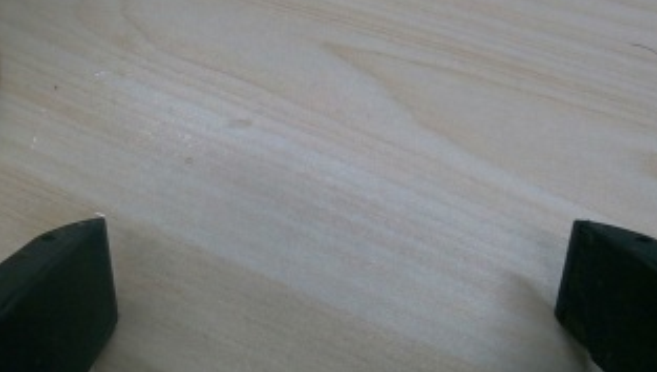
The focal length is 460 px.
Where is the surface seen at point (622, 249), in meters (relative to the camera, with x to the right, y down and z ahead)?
(0.046, 0.010, 0.074)

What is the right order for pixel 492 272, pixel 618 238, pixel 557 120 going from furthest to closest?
pixel 557 120, pixel 492 272, pixel 618 238

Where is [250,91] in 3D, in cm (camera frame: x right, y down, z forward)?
(-2.1, -2.6, 12.5)

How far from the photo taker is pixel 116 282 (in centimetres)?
9.6

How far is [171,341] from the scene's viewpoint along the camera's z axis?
0.091 metres

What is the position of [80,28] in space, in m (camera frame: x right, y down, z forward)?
(-0.075, -0.047, 0.133)

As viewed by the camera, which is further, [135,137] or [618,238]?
[135,137]

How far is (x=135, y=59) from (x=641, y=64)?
14.5 centimetres

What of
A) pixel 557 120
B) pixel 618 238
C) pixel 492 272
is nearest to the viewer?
pixel 618 238

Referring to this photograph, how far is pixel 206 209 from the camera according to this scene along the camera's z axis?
0.349 ft

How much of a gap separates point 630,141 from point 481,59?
0.143ft

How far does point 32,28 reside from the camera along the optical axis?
0.433ft

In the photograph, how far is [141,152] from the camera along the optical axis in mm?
113

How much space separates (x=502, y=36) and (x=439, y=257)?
0.246 feet

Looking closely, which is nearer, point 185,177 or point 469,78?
point 185,177

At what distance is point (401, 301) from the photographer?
0.324ft

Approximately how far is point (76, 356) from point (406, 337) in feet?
0.204

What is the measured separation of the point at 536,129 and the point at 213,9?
0.099 meters

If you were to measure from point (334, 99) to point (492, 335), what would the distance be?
0.228 ft

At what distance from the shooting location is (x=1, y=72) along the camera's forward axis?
0.123 m

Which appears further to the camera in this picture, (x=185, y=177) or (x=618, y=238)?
(x=185, y=177)

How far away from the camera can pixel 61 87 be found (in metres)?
0.122

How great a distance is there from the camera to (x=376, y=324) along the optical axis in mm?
96
